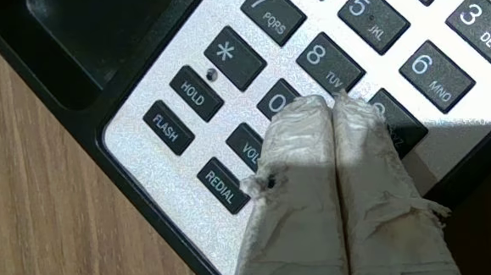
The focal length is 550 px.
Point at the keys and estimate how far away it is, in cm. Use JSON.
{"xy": [374, 19], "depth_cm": 13.2}
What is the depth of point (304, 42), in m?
0.139
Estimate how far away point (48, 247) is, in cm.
19.4
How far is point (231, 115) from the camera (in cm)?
14.4
